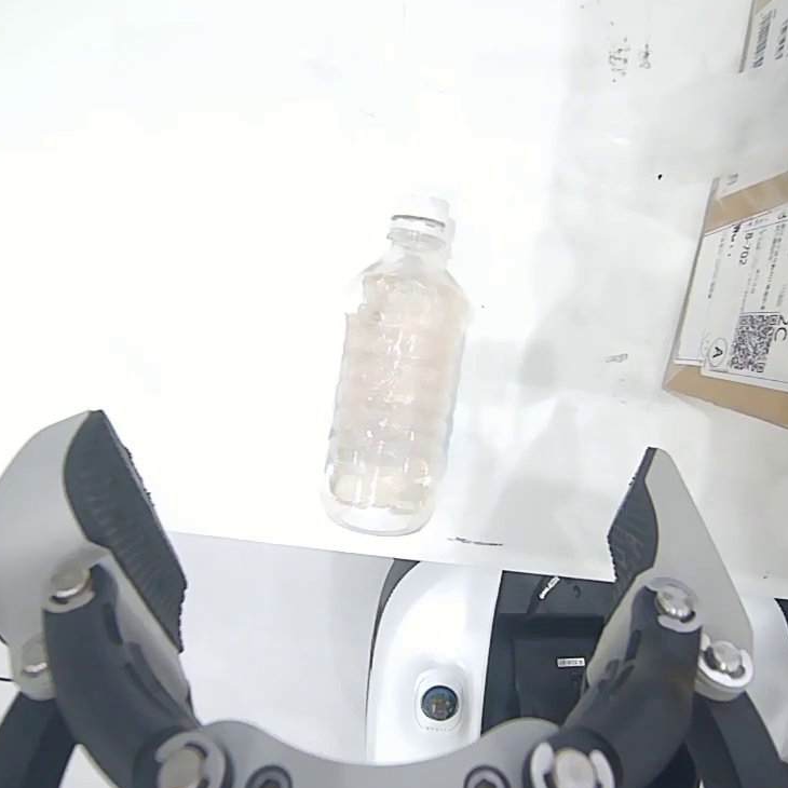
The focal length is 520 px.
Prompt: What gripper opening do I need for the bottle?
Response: 6.4 cm

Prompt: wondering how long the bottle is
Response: 20.0 cm

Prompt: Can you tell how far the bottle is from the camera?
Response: 26.4 cm

